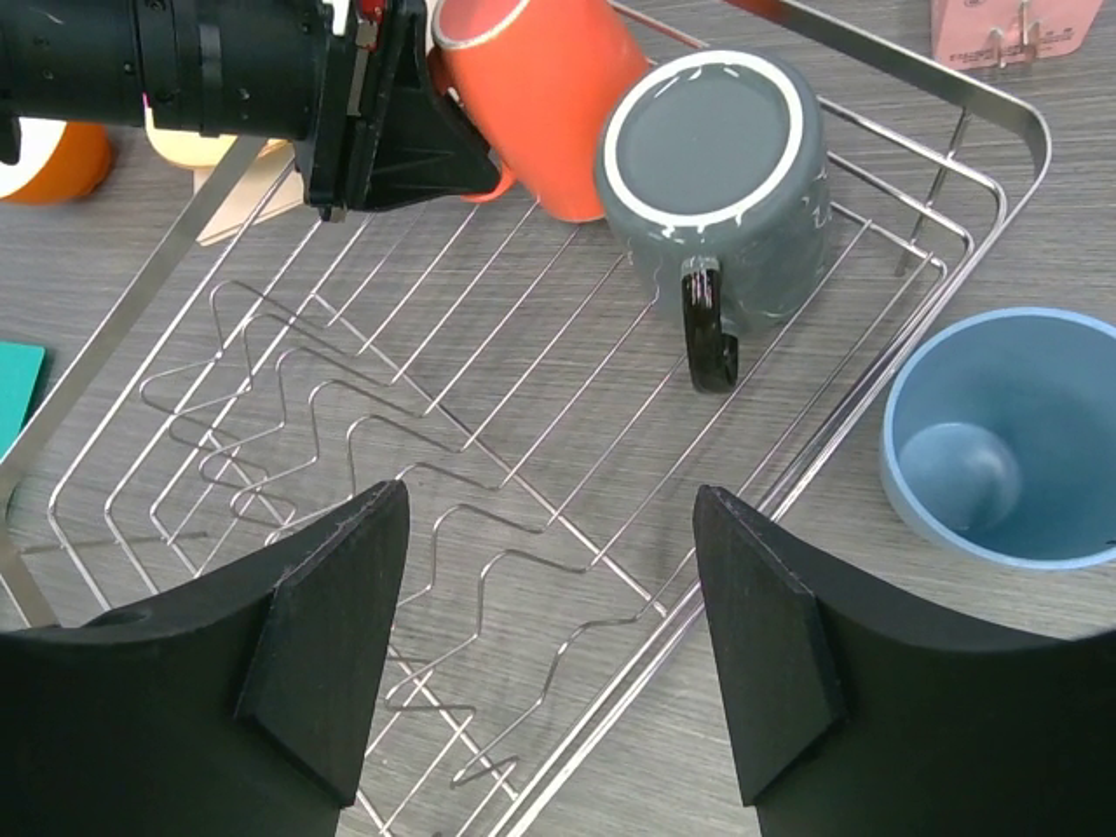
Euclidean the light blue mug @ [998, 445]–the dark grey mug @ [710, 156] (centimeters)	18
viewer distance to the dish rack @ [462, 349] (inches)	15
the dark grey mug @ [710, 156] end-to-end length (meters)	0.12
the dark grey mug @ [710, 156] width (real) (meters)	0.07
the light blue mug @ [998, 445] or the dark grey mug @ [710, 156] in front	dark grey mug
